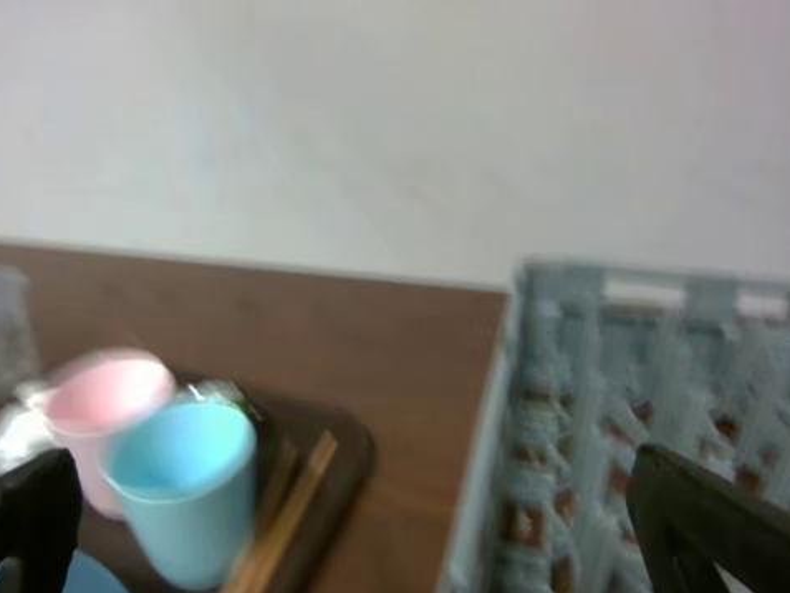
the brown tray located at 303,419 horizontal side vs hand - Left.
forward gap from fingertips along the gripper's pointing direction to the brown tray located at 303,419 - 27.9 centimeters.
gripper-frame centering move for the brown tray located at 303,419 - Left 4.4 centimeters, down 19.8 centimeters.
